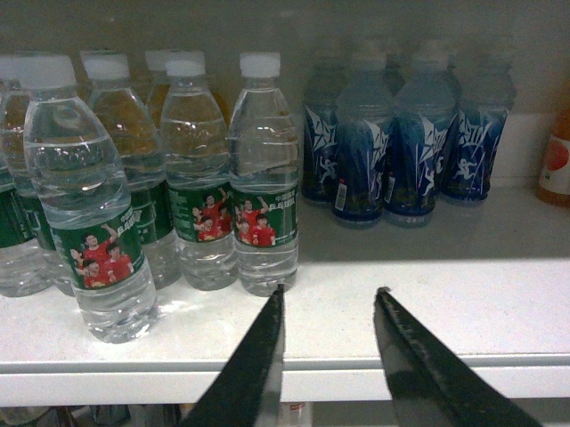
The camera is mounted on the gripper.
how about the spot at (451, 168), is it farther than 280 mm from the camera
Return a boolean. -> true
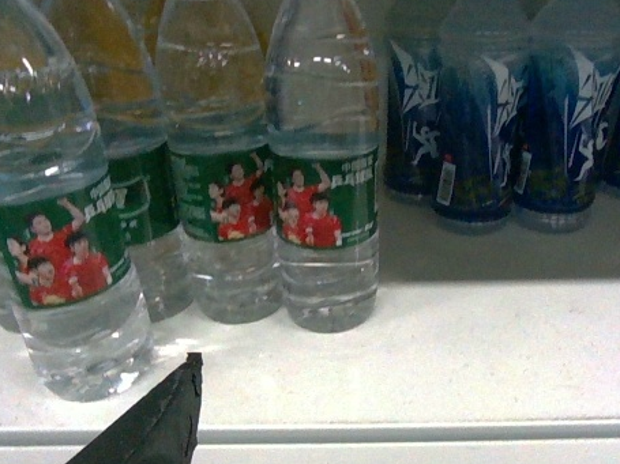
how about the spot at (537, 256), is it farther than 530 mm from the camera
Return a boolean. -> false
